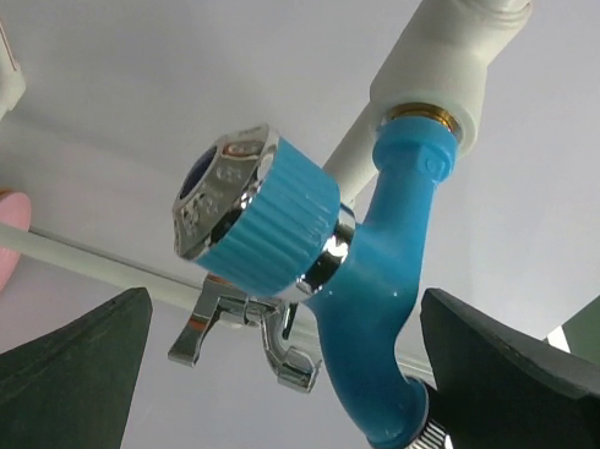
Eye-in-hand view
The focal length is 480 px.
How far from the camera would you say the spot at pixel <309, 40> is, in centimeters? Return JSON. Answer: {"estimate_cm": 55.3}
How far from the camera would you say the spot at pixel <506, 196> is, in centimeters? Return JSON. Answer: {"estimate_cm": 66.3}
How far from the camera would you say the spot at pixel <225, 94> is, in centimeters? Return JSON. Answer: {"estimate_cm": 60.8}
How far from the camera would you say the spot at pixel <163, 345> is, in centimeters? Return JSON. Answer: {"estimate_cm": 76.5}
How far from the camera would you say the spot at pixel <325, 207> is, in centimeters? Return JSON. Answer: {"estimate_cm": 11.6}
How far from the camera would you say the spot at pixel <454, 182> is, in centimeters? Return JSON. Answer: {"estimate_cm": 65.4}
